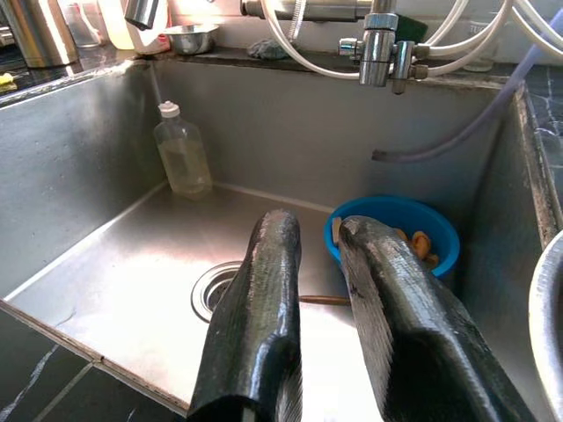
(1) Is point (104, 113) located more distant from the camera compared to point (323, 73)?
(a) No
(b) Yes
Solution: (b)
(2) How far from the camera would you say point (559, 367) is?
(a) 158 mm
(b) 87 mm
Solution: (b)
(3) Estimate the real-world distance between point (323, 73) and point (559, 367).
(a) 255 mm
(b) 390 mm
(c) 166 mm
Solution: (b)
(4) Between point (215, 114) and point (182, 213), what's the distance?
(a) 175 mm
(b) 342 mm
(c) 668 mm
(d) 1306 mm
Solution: (a)
